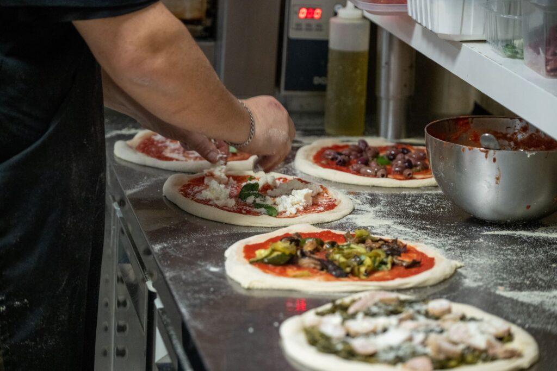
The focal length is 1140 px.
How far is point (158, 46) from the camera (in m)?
1.46
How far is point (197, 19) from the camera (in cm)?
242.2
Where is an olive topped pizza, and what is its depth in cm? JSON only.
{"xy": [333, 261], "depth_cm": 155.6}
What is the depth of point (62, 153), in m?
1.59
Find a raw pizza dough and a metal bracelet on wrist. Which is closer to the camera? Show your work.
Raw pizza dough: at (306, 284), depth ≈ 150.1 cm
Metal bracelet on wrist: at (251, 130), depth ≈ 168.9 cm
Compare the depths: 150.1 < 168.9
Closer: raw pizza dough
